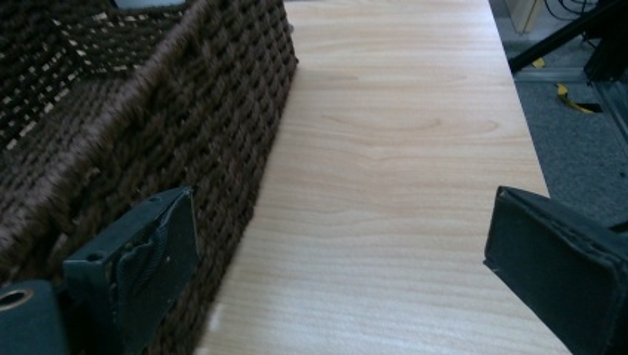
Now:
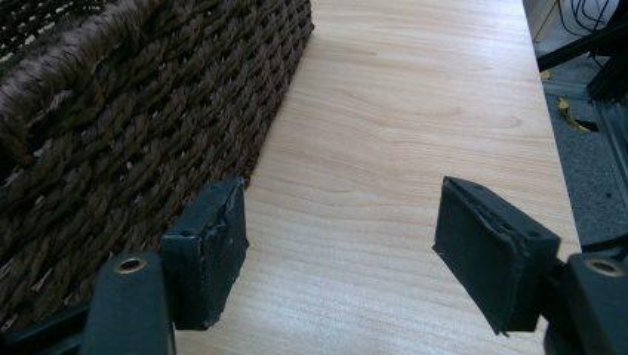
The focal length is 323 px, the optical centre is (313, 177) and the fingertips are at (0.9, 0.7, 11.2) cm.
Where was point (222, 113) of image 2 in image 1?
[221, 157]
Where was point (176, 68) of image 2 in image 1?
[176, 130]
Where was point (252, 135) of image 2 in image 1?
[251, 171]
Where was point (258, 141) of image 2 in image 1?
[257, 175]
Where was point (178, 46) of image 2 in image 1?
[176, 112]
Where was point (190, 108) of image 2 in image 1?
[191, 160]
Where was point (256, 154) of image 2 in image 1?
[257, 187]
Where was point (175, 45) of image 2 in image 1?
[173, 112]
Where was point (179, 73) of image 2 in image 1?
[179, 134]
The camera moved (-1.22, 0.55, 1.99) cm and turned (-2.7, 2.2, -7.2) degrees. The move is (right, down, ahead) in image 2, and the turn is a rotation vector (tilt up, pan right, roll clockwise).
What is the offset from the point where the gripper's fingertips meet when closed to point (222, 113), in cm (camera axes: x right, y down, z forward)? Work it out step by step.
In image 1: (221, 157)
Lens distortion: small
Without the rotation = (221, 157) rotated by (2.7, -2.2, 7.2) degrees = (211, 129)
Shift in y = 129 - 113 = 16 px
Pixels from centre = 129 - 177 = -48 px
Depth = (focal length * move down - pixels from centre * move ahead) / shift = (323 * 0.55 - (-48) * 1.99) / 16 = (177.65 - (-95.52)) / 16 = 273.17 / 16 = 17.1 cm
Right of the camera = (x - centre x) * depth / focal length = (222 - 313) * 17.1 / 323 = -4.8 cm
Down from the camera = (y - centre y) * depth / focal length = (113 - 177) * 17.1 / 323 = -3.4 cm
From the fingertips = (right, down, depth) - fingertips = (-4.8, -3.4, 17.1) - (0.9, 0.7, 11.2) = (-5.7, -4.1, 5.9) cm
Would closing now pinch that exact spot? no
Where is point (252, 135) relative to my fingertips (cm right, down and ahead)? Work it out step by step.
In image 1: (251, 171)
Lens distortion: small
Without the rotation = (251, 171) rotated by (2.7, -2.2, 7.2) degrees = (240, 147)
Shift in x = 240 - 252 = -12 px
Pixels from centre = 240 - 313 = -73 px
Depth = (focal length * move right - pixels from centre * move ahead) / shift = (323 * (-1.22) - (-73) * 1.99) / (-12) = (-394.06 - (-145.27)) / (-12) = -248.79 / (-12) = 20.7 cm
Right of the camera = (x - centre x) * depth / focal length = (252 - 313) * 20.7 / 323 = -3.9 cm
Down from the camera = (y - centre y) * depth / focal length = (135 - 177) * 20.7 / 323 = -2.7 cm
From the fingertips = (right, down, depth) - fingertips = (-3.9, -2.7, 20.7) - (0.9, 0.7, 11.2) = (-4.8, -3.4, 9.5) cm
Would closing now pinch that exact spot? no
